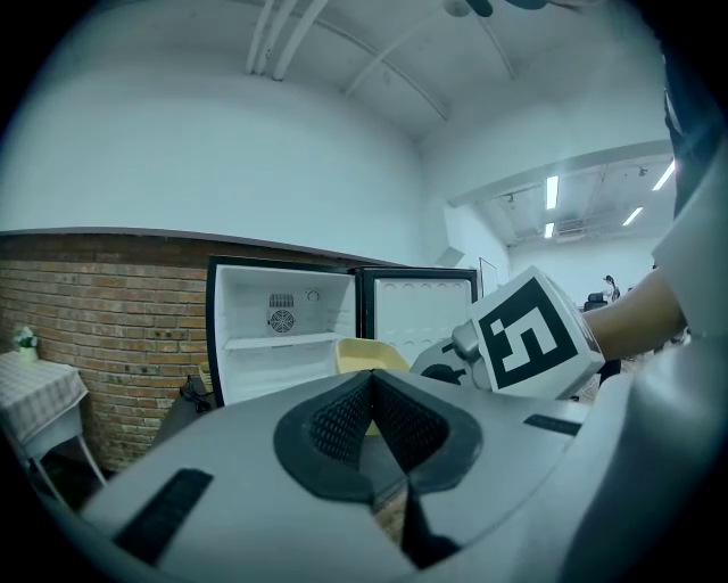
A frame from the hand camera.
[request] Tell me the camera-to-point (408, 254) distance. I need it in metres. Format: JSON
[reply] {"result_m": 1.45}
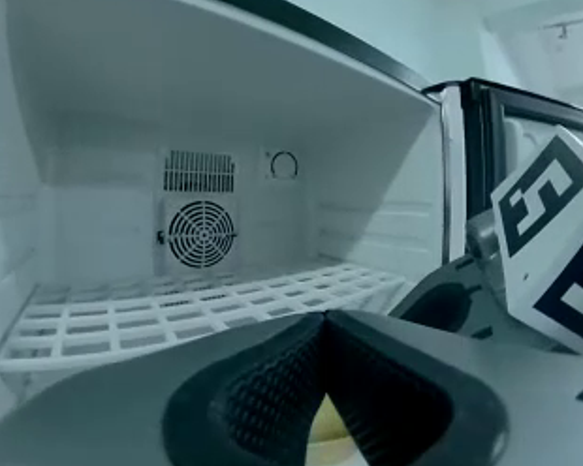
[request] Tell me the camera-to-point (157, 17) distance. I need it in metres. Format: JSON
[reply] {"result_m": 0.12}
